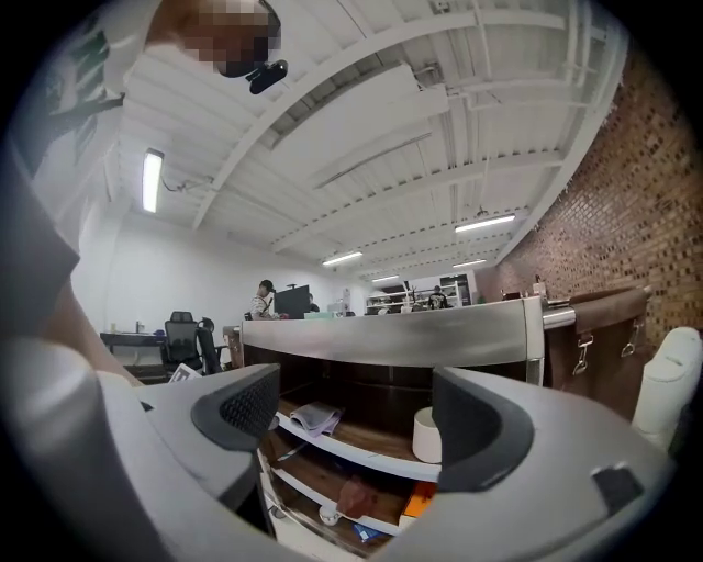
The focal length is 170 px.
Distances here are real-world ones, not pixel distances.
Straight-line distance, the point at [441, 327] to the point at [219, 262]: 3.9 metres.
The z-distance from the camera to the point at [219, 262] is 2.8 metres.
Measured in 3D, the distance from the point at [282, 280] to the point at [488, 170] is 4.7 metres.
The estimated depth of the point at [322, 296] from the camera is 5.2 metres.
